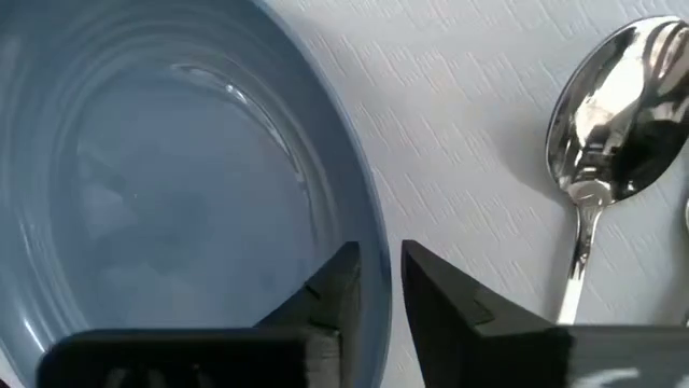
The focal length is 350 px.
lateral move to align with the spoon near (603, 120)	6.6 centimetres to the right.
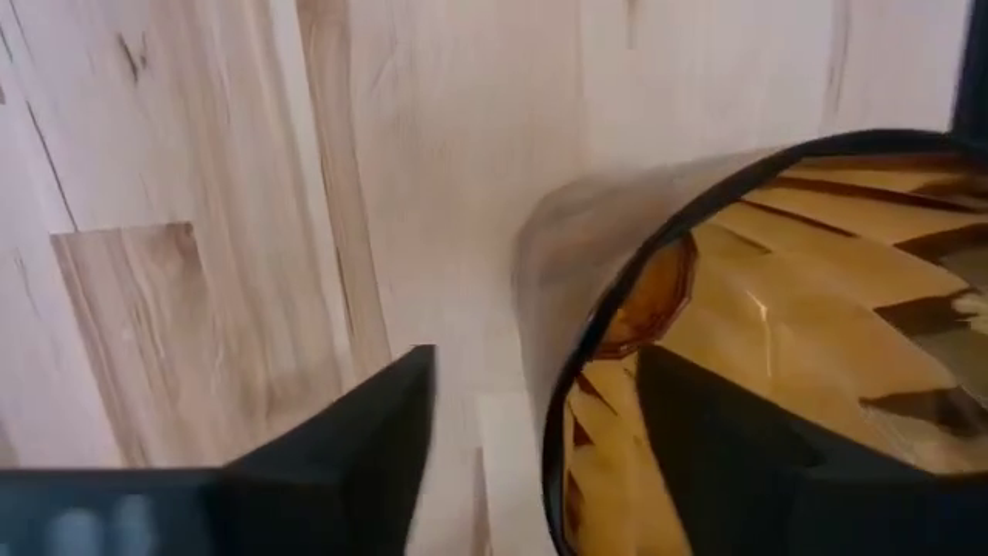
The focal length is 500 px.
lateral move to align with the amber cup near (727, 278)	5.1 centimetres to the right.
